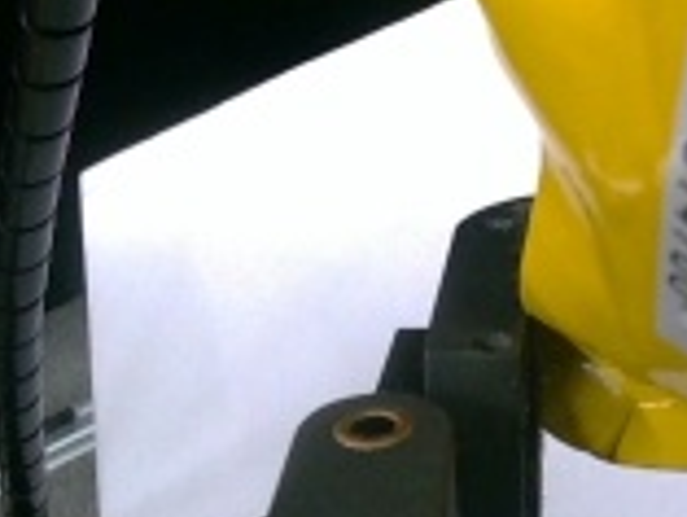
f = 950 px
Estimate the depth separation of point [361, 107] relative to point [220, 365].
Answer: 0.073 meters
Give the depth of point [199, 273] relative to the camera.
Answer: 0.370 meters
Is the gap between the camera and point [492, 514] smaller than 0.046 meters? Reply YES or NO.
Answer: NO
